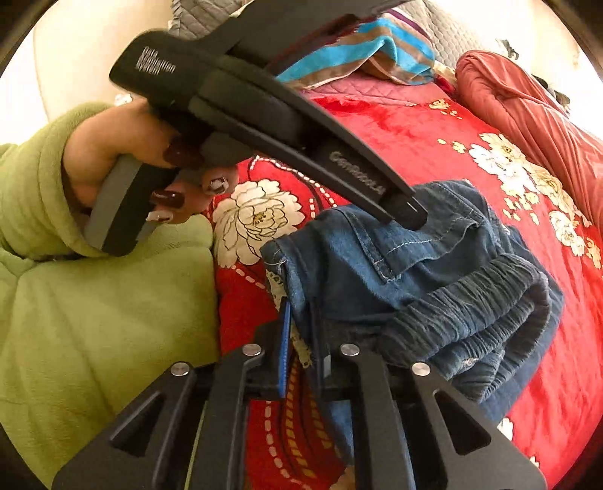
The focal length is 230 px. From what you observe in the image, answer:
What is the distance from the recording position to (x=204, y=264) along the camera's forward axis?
0.564ft

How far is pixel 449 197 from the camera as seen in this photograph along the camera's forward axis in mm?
147

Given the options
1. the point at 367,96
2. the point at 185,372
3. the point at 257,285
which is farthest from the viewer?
the point at 367,96

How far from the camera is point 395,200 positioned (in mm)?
83

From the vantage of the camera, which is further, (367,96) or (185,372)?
(367,96)

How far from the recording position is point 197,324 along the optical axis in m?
0.14

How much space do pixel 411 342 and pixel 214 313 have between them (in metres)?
0.13

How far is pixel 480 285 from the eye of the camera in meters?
0.10

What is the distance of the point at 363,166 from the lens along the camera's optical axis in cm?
7.1

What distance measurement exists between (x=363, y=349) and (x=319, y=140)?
0.07m

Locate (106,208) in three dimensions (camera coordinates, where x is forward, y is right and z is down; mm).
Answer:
(97, -110, -23)

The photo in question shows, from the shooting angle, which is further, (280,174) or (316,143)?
(280,174)

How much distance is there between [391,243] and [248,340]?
104mm

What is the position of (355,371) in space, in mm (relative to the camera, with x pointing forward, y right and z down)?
(69, 19, 42)

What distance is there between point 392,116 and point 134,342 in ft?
1.59

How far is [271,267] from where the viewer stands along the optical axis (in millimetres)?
135

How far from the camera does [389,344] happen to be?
0.10 meters

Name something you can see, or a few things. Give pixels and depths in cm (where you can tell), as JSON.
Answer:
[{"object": "jeans", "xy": [414, 271], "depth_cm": 11.9}, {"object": "green fleece sleeve", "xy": [34, 188]}]
